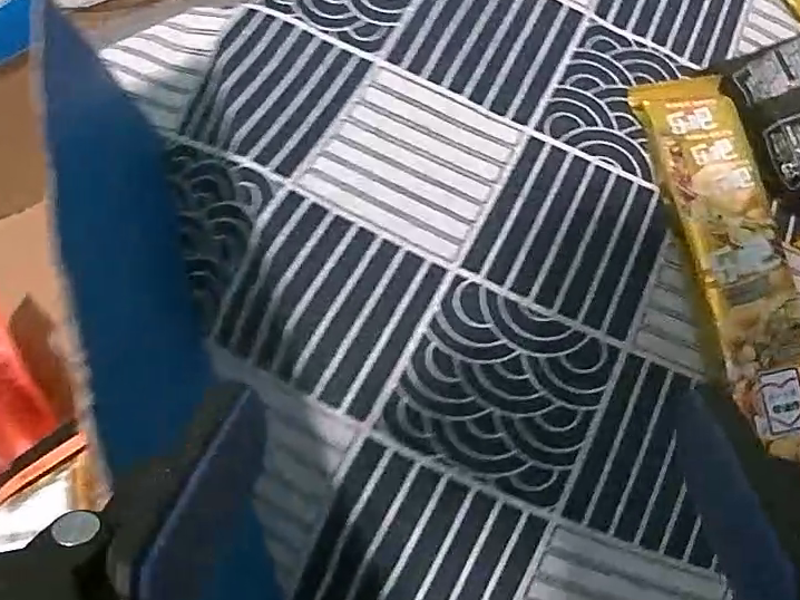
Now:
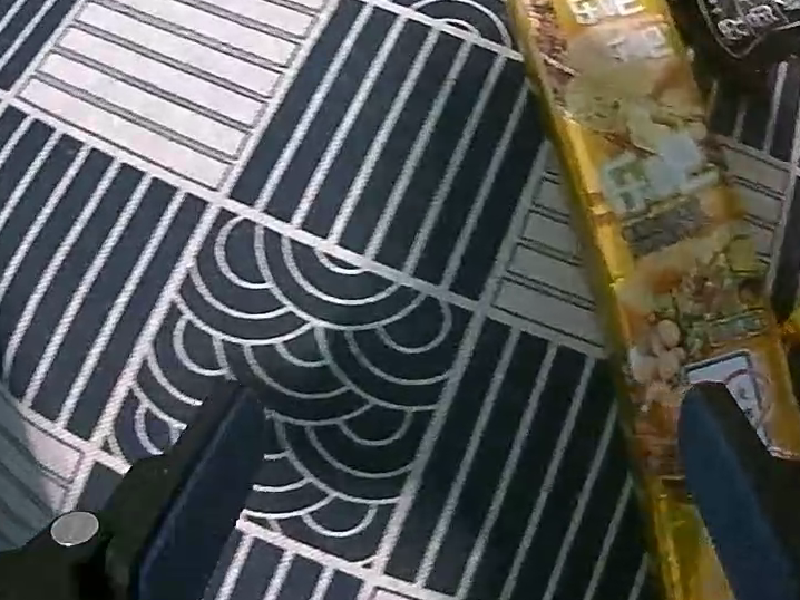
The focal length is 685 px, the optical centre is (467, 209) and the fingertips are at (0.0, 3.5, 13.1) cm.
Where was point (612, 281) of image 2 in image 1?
[716, 320]
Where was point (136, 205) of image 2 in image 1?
[395, 268]
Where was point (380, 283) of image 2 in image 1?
[562, 328]
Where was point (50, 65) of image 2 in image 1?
[320, 164]
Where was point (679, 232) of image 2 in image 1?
[756, 294]
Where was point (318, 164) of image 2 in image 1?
[520, 248]
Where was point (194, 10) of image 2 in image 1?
[426, 137]
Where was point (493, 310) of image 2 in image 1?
[633, 348]
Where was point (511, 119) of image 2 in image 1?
[643, 225]
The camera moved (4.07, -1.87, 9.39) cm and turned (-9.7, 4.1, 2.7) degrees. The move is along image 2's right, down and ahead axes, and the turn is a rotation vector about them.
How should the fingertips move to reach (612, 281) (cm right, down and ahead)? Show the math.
Same point in image 1: (716, 320)
Lens distortion: too large to triangulate
Estimated depth ≈ 14.6 cm
Right of the camera = (x - centre x) · depth / focal length = (612 - 467) · 14.6 / 685 = 3.1 cm
Down from the camera = (y - centre y) · depth / focal length = (281 - 209) · 14.6 / 685 = 1.5 cm
From the fingertips = (right, down, depth) - fingertips = (3.1, 1.5, 14.6) - (0.0, 3.5, 13.1) = (3.1, -2.0, 1.5) cm
Between the fingers? no
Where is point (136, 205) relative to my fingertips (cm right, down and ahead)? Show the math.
Same point in image 1: (395, 268)
Lens distortion: too large to triangulate
Estimated depth ≈ 16.5 cm
Right of the camera ≈ -8.7 cm
Down from the camera ≈ -0.1 cm
From the fingertips = (right, down, depth) - fingertips = (-8.7, -0.1, 16.5) - (0.0, 3.5, 13.1) = (-8.7, -3.6, 3.4) cm
Between the fingers? no
